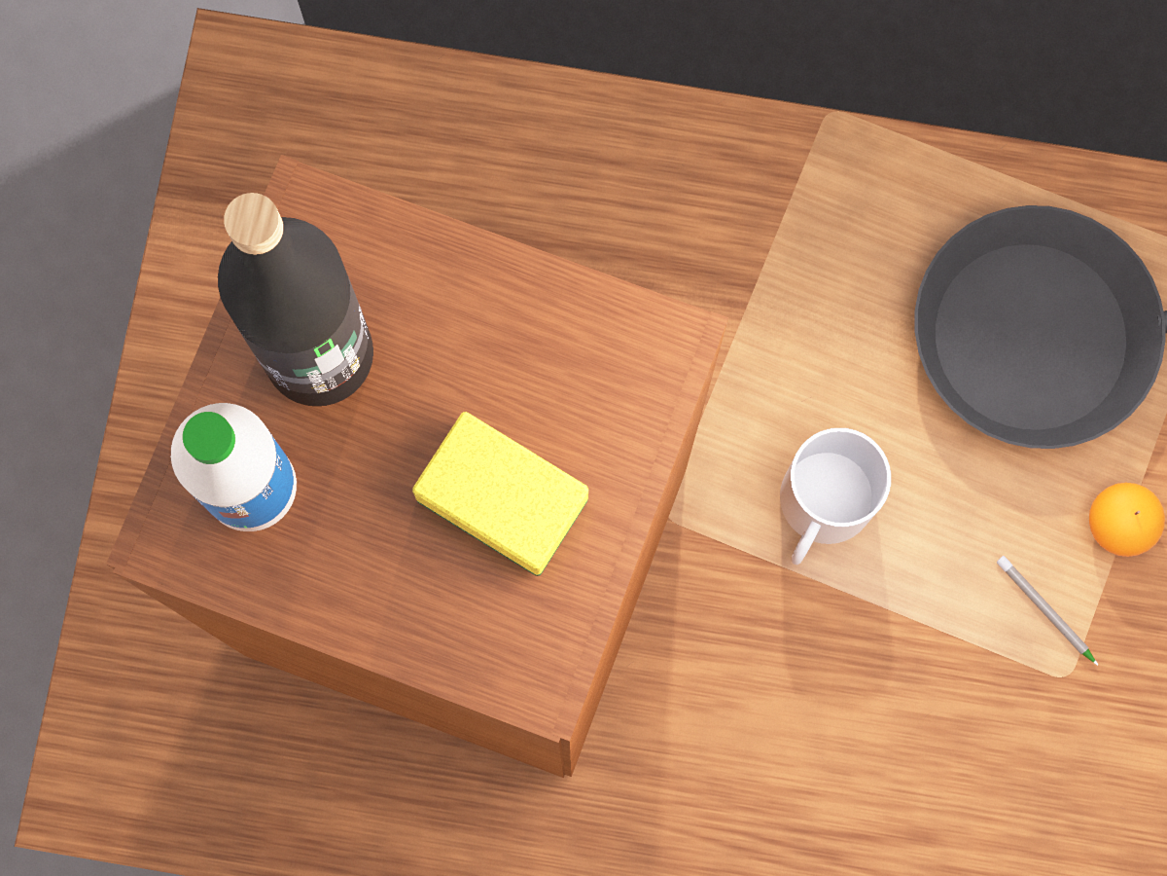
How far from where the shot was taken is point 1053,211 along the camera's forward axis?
1.997m

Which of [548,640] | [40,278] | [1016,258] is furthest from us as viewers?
[40,278]

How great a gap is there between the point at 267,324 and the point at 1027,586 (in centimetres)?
97.3

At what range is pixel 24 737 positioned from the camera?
8.347 ft

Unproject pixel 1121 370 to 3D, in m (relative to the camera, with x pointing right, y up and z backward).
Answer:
(0.522, 0.066, -2.005)

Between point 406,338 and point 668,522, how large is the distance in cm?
60.6

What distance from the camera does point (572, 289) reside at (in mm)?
1435

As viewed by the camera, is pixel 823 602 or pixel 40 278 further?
pixel 40 278

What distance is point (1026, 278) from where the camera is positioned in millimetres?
2024

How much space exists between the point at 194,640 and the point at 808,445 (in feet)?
1.990

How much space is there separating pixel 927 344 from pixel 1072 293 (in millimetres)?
160

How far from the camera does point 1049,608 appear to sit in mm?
1953

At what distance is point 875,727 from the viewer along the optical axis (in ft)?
6.365

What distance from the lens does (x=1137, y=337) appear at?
1.999m

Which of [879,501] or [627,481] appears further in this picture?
[879,501]

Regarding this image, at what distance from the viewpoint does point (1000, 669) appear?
1.951 metres

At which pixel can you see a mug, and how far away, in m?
(833, 488), 1.981 m

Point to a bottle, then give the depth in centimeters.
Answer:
(233, 466), 126.7 centimeters

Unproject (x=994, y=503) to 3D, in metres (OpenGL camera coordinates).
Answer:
(0.394, -0.063, -1.983)
